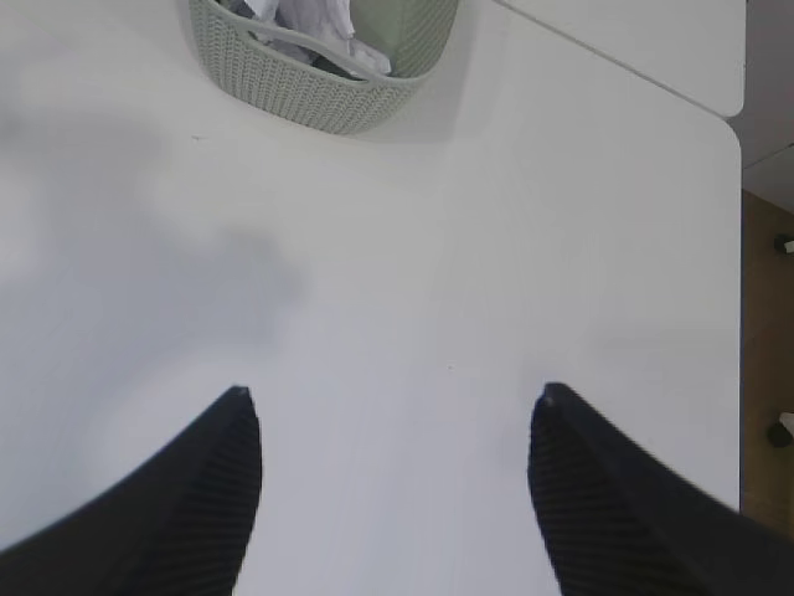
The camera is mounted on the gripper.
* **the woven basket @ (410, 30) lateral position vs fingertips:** right by 0.8 inches
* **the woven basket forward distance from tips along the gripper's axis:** 15.2 inches
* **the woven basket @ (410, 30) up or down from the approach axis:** up
